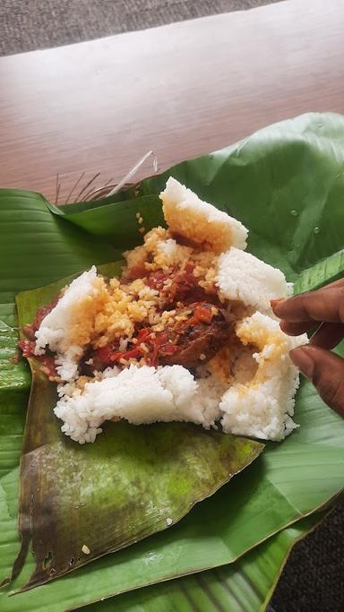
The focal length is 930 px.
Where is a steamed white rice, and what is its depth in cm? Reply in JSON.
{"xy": [176, 384], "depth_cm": 52.8}
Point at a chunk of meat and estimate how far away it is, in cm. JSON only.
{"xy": [198, 336], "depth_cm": 54.0}
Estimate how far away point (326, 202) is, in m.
0.580
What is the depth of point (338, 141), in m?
0.588
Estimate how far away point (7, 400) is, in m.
0.551
